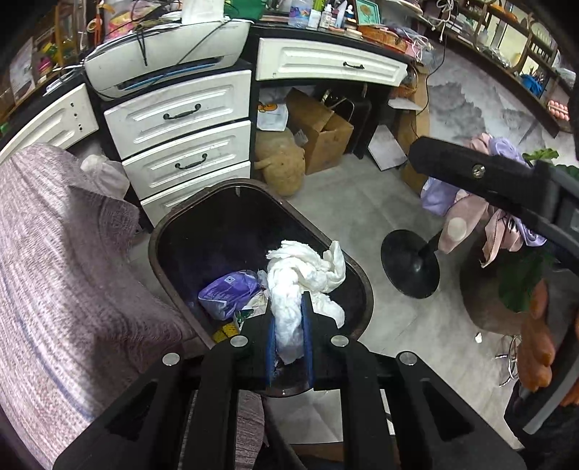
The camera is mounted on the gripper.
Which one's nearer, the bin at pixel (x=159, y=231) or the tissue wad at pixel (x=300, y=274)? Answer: the tissue wad
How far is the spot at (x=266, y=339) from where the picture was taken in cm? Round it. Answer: 8 cm
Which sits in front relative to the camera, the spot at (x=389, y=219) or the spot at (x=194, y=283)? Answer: the spot at (x=194, y=283)
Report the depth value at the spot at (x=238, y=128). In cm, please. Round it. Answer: 64 cm
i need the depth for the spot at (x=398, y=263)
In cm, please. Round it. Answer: 93 cm
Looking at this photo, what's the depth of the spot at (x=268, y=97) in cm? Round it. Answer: 89 cm
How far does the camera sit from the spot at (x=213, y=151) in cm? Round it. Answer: 66 cm
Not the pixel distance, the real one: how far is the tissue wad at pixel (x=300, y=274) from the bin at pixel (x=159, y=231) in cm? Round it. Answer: 24 cm
